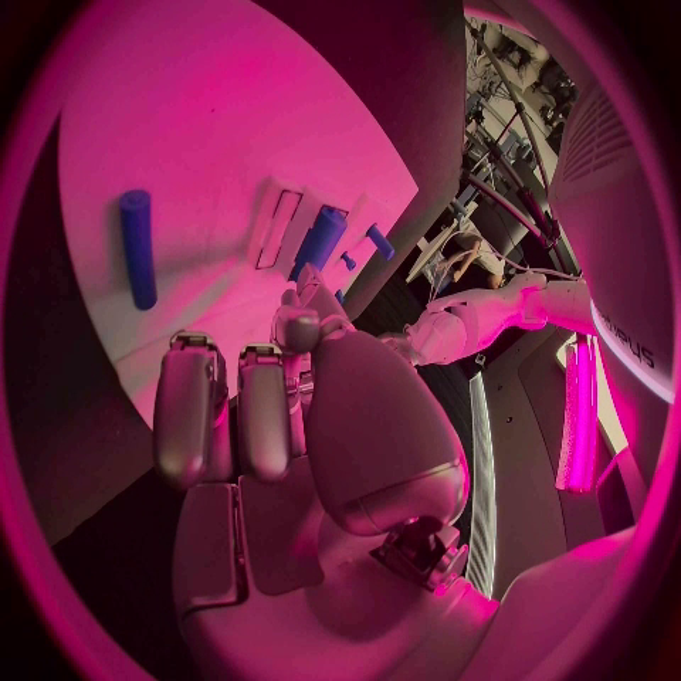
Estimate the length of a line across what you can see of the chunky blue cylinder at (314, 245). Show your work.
True span ≈ 2.2 cm
Edge pixels: (303, 239), (329, 253)
Span in pixels = √((329 − 303)² + (253 − 239)²) = 30 px
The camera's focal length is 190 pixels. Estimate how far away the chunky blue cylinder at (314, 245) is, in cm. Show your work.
Distance from the camera = focal length × true span / span in pixels = 190 × 2.2 / 30 = 13.9 cm
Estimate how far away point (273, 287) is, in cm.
18.6
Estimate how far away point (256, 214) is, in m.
0.108
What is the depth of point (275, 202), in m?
0.100
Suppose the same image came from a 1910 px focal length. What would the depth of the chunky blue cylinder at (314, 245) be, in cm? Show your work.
Distance from the camera = focal length × true span / span in pixels = 1910 × 2.2 / 30 = 140.1 cm
